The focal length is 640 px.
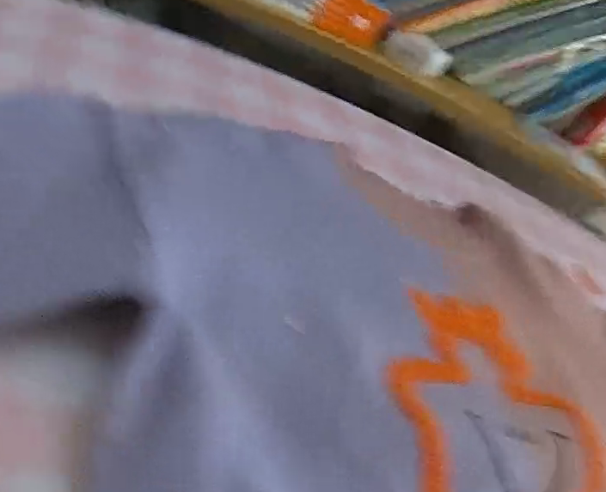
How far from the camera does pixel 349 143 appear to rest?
46.5cm

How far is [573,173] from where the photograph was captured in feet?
2.084

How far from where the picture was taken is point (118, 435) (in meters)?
0.186

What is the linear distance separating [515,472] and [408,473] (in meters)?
0.070

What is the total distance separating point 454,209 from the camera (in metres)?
0.459

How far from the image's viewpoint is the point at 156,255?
256 mm

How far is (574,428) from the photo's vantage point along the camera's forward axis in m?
0.333

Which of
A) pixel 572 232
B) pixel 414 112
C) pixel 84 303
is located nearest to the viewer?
pixel 84 303

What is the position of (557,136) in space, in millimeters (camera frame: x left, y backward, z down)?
(-280, -676, -132)

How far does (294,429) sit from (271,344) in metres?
0.039

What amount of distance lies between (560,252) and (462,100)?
0.167 metres

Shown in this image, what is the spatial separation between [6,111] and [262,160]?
138 mm

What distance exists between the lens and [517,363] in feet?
1.136

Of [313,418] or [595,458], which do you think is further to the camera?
[595,458]

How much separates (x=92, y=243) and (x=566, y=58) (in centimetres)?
55.4

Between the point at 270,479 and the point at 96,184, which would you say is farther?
the point at 96,184

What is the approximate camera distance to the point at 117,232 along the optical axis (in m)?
0.253

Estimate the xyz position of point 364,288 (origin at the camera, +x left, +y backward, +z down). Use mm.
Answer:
(-30, -312, 21)

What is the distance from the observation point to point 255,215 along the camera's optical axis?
1.008 feet

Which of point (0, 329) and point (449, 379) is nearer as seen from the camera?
point (0, 329)

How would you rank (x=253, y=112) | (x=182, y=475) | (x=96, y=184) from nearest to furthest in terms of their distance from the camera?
(x=182, y=475), (x=96, y=184), (x=253, y=112)

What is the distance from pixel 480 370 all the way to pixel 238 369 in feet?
0.478

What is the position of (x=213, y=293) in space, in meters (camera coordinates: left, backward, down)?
(0.036, -0.258, 0.019)
